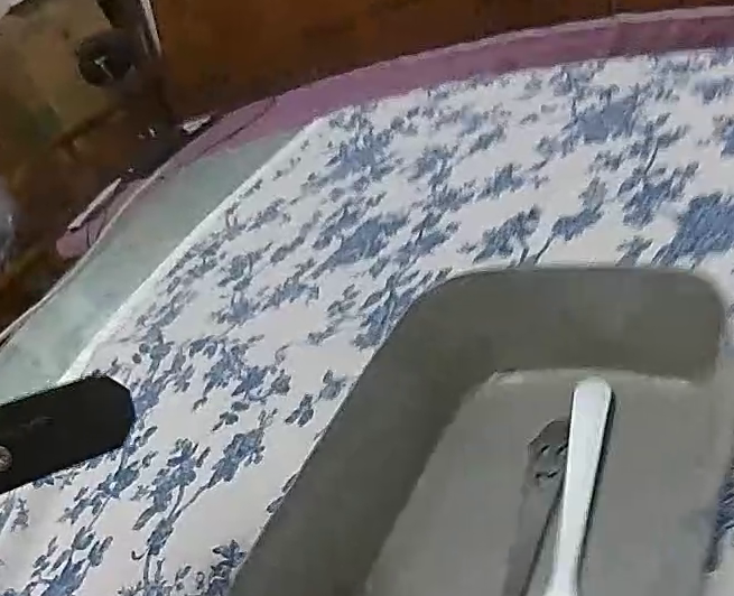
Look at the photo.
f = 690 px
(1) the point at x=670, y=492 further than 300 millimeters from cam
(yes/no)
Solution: No.
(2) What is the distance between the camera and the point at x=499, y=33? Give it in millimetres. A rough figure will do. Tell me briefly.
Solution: Somewhere near 1256 millimeters.
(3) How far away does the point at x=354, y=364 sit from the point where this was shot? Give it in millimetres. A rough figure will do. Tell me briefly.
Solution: The camera is 352 millimeters from the point at x=354, y=364.
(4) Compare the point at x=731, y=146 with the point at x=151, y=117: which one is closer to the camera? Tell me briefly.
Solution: Looks like the point at x=731, y=146.
